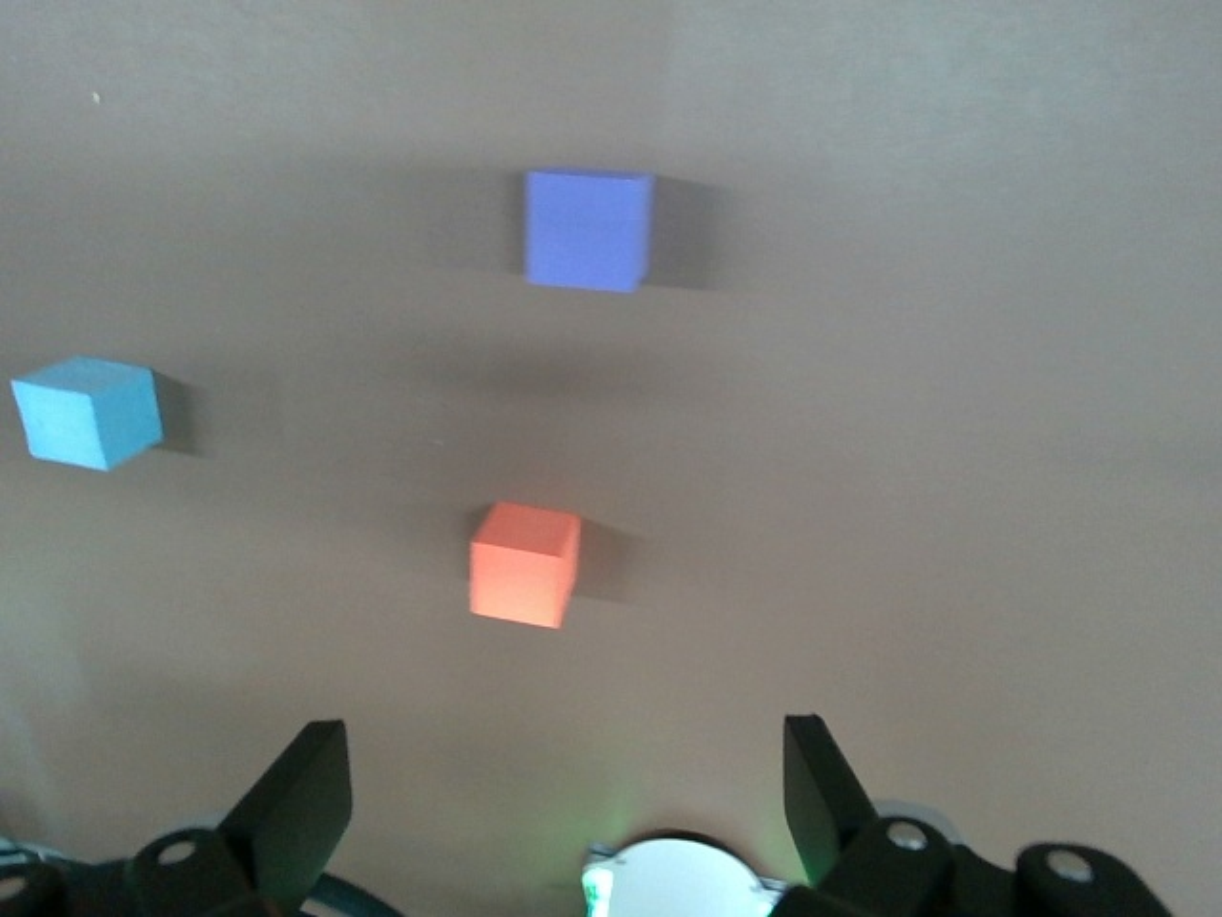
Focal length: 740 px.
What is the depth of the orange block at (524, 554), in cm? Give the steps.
Real span ≈ 8.3 cm
Opposite edges: (513, 619), (533, 506)
Apparent span = sqrt((533 - 513)^2 + (619 - 506)^2) = 115 px
Depth = focal length * real span / apparent span = 740 * 8.3 / 115 = 53.4 cm
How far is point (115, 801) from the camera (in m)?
0.817
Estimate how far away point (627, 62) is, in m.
0.418
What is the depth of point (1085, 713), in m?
0.544
